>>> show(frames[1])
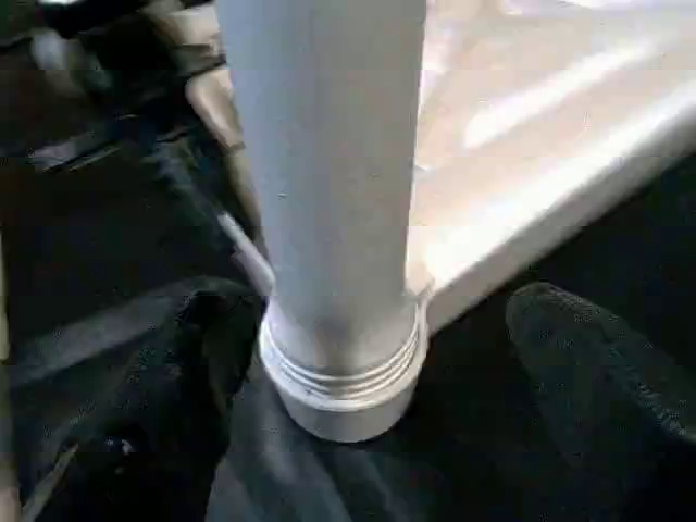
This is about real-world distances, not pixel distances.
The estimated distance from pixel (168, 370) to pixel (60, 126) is 0.31 m.
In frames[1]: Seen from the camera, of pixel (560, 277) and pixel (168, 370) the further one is pixel (560, 277).
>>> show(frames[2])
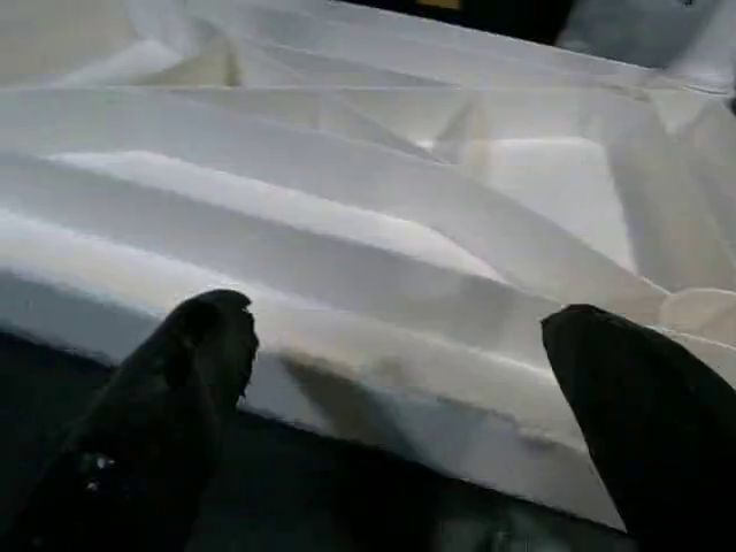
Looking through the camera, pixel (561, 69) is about 0.32 m away.
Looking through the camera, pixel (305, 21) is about 0.33 m away.
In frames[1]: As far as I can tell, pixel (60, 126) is 0.30 m from the camera.
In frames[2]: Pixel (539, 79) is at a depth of 0.32 m.
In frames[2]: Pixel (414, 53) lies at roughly 0.33 m from the camera.
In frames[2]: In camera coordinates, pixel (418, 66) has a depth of 0.33 m.
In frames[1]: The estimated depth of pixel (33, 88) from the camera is 0.34 m.
